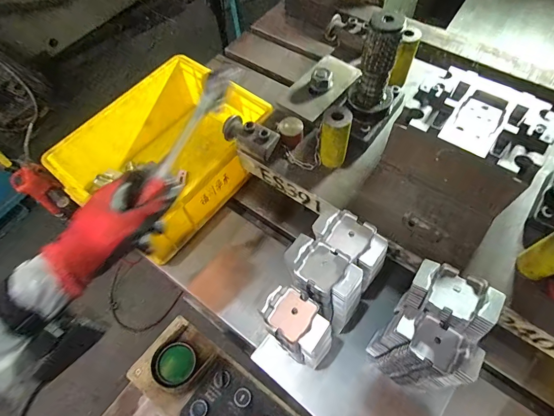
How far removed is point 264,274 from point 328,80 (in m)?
0.358

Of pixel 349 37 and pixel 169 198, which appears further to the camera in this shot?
pixel 349 37

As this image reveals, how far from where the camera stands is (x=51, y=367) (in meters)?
0.331

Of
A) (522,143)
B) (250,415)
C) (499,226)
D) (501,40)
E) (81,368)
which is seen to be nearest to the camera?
(522,143)

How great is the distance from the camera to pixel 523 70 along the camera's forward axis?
708 mm

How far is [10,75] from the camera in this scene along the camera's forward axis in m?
2.053

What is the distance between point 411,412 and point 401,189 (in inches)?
12.76

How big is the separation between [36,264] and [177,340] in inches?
16.22

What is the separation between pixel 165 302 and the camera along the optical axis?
1508 mm

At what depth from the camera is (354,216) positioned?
44.6 cm

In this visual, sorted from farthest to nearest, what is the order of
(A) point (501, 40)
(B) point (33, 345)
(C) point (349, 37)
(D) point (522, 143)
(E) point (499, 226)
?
(A) point (501, 40), (C) point (349, 37), (E) point (499, 226), (D) point (522, 143), (B) point (33, 345)

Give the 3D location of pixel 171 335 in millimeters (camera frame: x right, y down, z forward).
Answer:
(-208, 251, 674)

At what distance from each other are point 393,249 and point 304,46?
2.275 feet

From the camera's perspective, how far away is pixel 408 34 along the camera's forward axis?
0.547 m

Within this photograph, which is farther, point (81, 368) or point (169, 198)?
point (81, 368)

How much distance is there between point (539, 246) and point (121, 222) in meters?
0.478

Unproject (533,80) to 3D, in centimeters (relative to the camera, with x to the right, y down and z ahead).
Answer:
(52.8, -26.2, 70.4)

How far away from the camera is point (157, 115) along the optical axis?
0.729m

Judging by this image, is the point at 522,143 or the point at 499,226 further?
the point at 499,226

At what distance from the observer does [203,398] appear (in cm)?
62.2

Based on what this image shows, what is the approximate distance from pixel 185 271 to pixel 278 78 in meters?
0.576

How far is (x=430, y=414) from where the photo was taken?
48.7 cm

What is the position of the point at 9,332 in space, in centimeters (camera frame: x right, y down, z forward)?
(-24.3, 11.3, 31.0)
